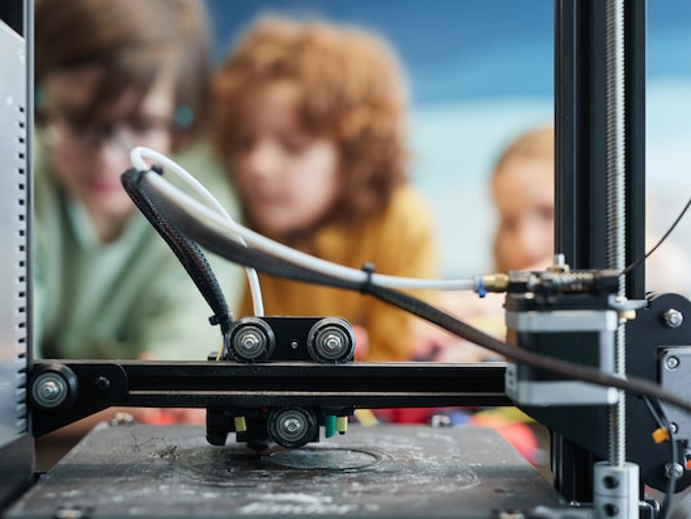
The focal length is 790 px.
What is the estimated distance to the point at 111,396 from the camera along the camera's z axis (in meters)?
0.89

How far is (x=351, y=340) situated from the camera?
2.92ft

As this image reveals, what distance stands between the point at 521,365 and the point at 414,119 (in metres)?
2.10

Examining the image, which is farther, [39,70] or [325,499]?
[39,70]

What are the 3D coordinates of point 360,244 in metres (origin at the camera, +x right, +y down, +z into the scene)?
(0.05, -0.05, 2.75)

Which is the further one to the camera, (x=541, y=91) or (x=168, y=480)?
(x=541, y=91)

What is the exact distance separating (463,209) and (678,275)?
0.78 meters

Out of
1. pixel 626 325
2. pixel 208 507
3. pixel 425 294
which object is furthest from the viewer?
pixel 425 294

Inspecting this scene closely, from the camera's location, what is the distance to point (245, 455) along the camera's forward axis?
0.96m

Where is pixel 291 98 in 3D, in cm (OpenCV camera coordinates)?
(-19, -56, 277)

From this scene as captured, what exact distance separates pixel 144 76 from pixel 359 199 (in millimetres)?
868

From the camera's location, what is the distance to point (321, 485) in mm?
812

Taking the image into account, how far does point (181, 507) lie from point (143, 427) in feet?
1.47

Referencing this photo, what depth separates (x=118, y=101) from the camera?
279 centimetres

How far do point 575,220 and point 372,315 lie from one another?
183 cm

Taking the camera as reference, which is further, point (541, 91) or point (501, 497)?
point (541, 91)

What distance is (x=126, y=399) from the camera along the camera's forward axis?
894 millimetres

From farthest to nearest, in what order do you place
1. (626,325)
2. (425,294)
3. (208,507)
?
(425,294)
(626,325)
(208,507)

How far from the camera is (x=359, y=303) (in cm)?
270

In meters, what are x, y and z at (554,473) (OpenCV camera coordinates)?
(0.24, 0.25, 0.92)

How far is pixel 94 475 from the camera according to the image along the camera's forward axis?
2.80 ft

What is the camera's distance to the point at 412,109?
278 cm

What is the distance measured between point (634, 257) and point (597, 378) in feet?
0.75
